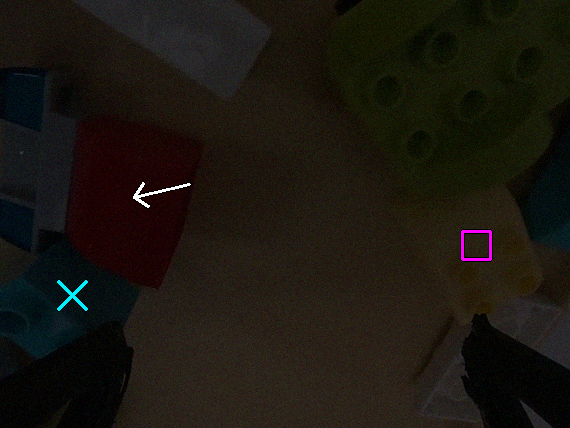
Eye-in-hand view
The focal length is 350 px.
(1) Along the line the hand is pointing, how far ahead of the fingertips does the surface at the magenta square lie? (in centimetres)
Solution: About 2.3cm.
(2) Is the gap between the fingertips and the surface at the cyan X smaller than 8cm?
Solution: Yes.
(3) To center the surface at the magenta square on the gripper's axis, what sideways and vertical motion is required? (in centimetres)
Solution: Right: 5.7cm; up: 1.7cm.
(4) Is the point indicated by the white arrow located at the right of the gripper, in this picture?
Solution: No.
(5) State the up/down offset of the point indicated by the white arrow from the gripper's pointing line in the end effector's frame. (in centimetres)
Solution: Up: 4.1cm.
